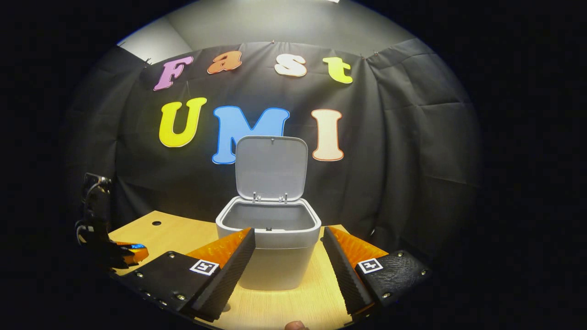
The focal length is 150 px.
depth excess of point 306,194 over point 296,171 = 279 millimetres
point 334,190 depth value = 711 millimetres
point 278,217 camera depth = 410 millimetres
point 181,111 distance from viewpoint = 557 millimetres
